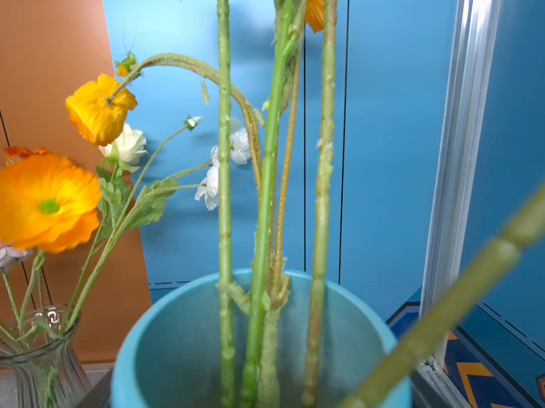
camera to pixel (203,12) distance pls
(Unit: meters) Digits only. 0.442
Is pixel (279,75) farther from the camera than pixel (144,247)? No.
Seen from the camera, which is farther off, pixel (168,401) or pixel (493,184)? pixel (493,184)
Is pixel (193,29) less than 0.9m away from where the picture was taken? Yes.
distance from camera to pixel (349,111)? (Unit: meters) Digits only. 0.500
